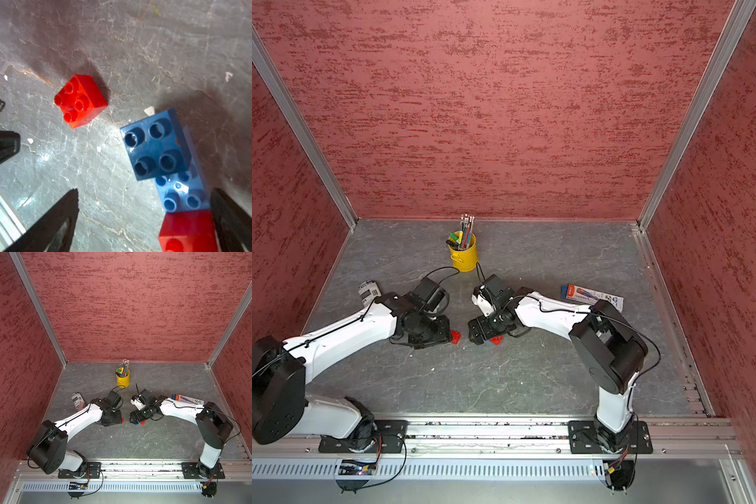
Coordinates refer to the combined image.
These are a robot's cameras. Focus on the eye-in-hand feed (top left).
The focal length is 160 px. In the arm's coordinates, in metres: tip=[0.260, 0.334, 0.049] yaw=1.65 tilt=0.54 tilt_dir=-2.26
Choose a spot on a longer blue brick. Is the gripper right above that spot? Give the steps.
Longer blue brick: pixel (184, 192)
Going straight down, the gripper lands at: (161, 172)
Gap right in the image ≈ 0.022 m
Gap up in the image ≈ 0.002 m
Image right, in the arm's axes = (cos(yaw), sin(yaw)) = (cos(1.65), sin(1.65)) = (-0.079, 0.997)
Image up, in the arm's axes = (-sin(yaw), cos(yaw)) = (-0.997, -0.079)
Move = gap right × image right + gap up × image up = 0.022 × (-0.079, 0.997) + 0.002 × (-0.997, -0.079) = (-0.004, 0.022) m
Goal = tip + move = (0.260, 0.334) + (-0.004, 0.022) = (0.256, 0.356) m
Length of the move = √((-0.004)² + 0.022²) = 0.022 m
Lined up (within 0.02 m)? 0.022 ≥ 0.02, so no
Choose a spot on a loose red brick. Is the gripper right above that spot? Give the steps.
Loose red brick: pixel (80, 101)
Going straight down, the gripper lands at: (161, 172)
Gap right in the image ≈ -0.058 m
Gap up in the image ≈ 0.055 m
Image right, in the arm's axes = (cos(yaw), sin(yaw)) = (cos(1.65), sin(1.65)) = (-0.079, 0.997)
Image up, in the arm's axes = (-sin(yaw), cos(yaw)) = (-0.997, -0.079)
Move = gap right × image right + gap up × image up = -0.058 × (-0.079, 0.997) + 0.055 × (-0.997, -0.079) = (-0.050, -0.062) m
Goal = tip + move = (0.260, 0.334) + (-0.050, -0.062) = (0.210, 0.272) m
Length of the move = √((-0.050)² + (-0.062)²) = 0.080 m
Lined up (within 0.02 m)? 0.080 ≥ 0.02, so no
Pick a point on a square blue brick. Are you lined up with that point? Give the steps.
Square blue brick: pixel (153, 146)
Going straight down, the gripper lands at: (161, 172)
Gap right in the image ≈ 0.008 m, after correcting for the viewing angle (in raw pixels, the point is left of the landing spot)
Gap up in the image ≈ 0.033 m
Image right, in the arm's axes = (cos(yaw), sin(yaw)) = (cos(1.65), sin(1.65)) = (-0.079, 0.997)
Image up, in the arm's axes = (-sin(yaw), cos(yaw)) = (-0.997, -0.079)
Move = gap right × image right + gap up × image up = 0.008 × (-0.079, 0.997) + 0.033 × (-0.997, -0.079) = (-0.034, 0.005) m
Goal = tip + move = (0.260, 0.334) + (-0.034, 0.005) = (0.226, 0.339) m
Length of the move = √((-0.034)² + 0.005²) = 0.034 m
Lined up (within 0.02 m)? 0.034 ≥ 0.02, so no
